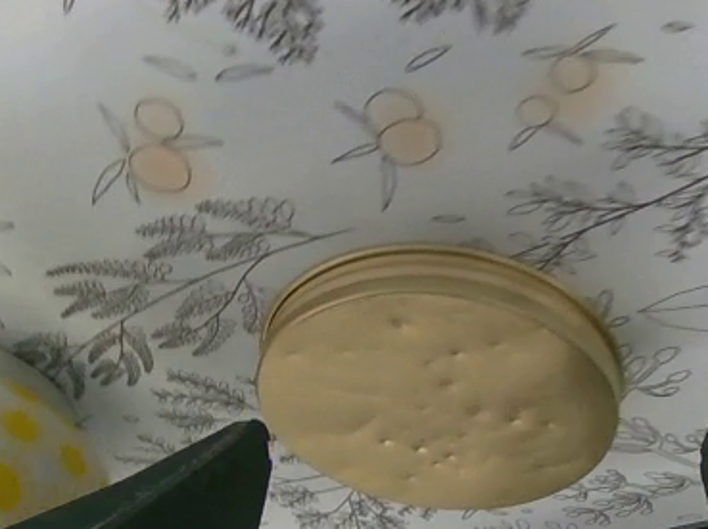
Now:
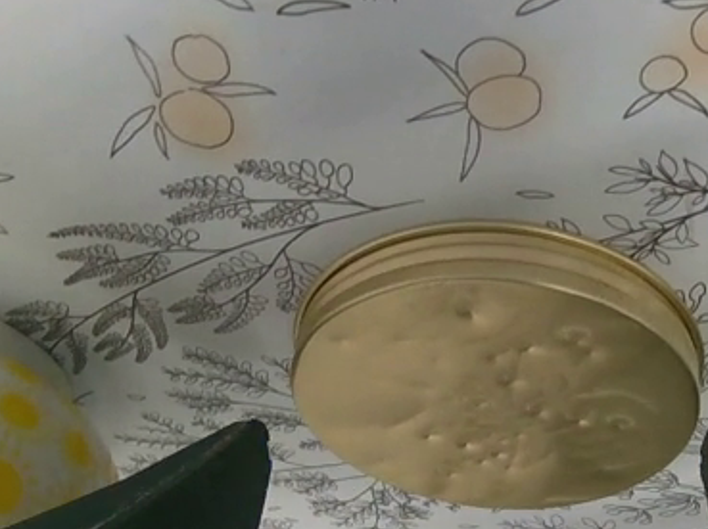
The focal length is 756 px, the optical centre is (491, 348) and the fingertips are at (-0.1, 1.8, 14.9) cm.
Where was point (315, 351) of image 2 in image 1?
[272, 365]
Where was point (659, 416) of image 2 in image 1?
[583, 416]
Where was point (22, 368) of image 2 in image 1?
[25, 391]
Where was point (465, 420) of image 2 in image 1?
[414, 425]
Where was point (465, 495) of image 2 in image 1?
[426, 497]
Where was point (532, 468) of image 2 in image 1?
[480, 469]
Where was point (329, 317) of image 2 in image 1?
[281, 333]
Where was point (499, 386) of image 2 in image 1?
[438, 392]
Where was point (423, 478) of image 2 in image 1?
[386, 482]
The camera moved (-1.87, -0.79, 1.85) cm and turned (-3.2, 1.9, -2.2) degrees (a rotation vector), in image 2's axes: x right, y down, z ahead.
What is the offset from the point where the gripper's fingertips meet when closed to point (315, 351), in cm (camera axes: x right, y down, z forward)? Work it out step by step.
In image 1: (272, 365)
Lens distortion: small
Corrected for the turn = (272, 365) rotated by (3.2, -1.9, 2.2) degrees = (245, 314)
Disparity in x = 245 − 315 = -70 px
Pixels from centre = 245 − 491 = -246 px
Depth = (focal length × move right − pixels from centre × move ahead) ÷ disparity = (756 × (-1.87) − (-246) × 1.85) ÷ (-70) = (-1413.72 − (-455.1)) ÷ (-70) = -958.62 ÷ (-70) = 13.7 cm
Right of the camera = (x − centre x) × depth ÷ focal length = (315 − 491) × 13.7 ÷ 756 = -3.2 cm
Down from the camera = (y − centre y) × depth ÷ focal length = (351 − 348) × 13.7 ÷ 756 = 0.1 cm
Offset = (right, down, depth) − fingertips = (-3.2, 0.1, 13.7) − (-0.1, 1.8, 14.9) = (-3.1, -1.7, -1.2) cm
If I closed now, would that point be between the fingertips? no
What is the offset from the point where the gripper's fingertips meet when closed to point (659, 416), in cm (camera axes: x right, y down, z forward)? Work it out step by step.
In image 1: (583, 416)
Lens distortion: small
Corrected for the turn = (583, 416) rotated by (3.2, -1.9, 2.2) degrees = (556, 376)
Disparity in x = 556 − 659 = -103 px
Pixels from centre = 556 − 491 = 65 px
Depth = (focal length × move right − pixels from centre × move ahead) ÷ disparity = (756 × (-1.87) − 65 × 1.85) ÷ (-103) = (-1413.72 − 120.25) ÷ (-103) = -1533.97 ÷ (-103) = 14.9 cm
Right of the camera = (x − centre x) × depth ÷ focal length = (659 − 491) × 14.9 ÷ 756 = 3.3 cm
Down from the camera = (y − centre y) × depth ÷ focal length = (416 − 348) × 14.9 ÷ 756 = 1.3 cm
Offset = (right, down, depth) − fingertips = (3.3, 1.3, 14.9) − (-0.1, 1.8, 14.9) = (3.4, -0.5, 0.0) cm
If I closed now, would that point be between the fingertips? maybe
